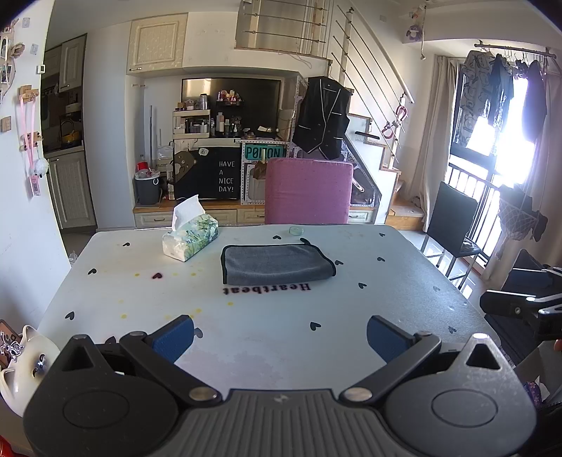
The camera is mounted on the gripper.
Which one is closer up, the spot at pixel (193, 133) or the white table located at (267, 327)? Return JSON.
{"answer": "white table located at (267, 327)"}
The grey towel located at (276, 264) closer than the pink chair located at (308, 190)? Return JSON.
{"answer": true}
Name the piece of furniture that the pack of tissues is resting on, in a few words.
the white table
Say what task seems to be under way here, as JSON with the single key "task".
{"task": "folding or flattening a grey cloth on a table"}
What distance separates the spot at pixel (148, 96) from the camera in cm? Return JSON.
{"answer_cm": 193}
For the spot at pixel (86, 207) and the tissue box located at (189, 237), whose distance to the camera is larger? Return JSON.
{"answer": "spot at pixel (86, 207)"}
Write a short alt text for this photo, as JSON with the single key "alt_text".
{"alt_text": "A robot gripper's view of a white table with a folded grey cloth and a pack of tissues, in a home with a staircase and clothes hanging by a bright window"}
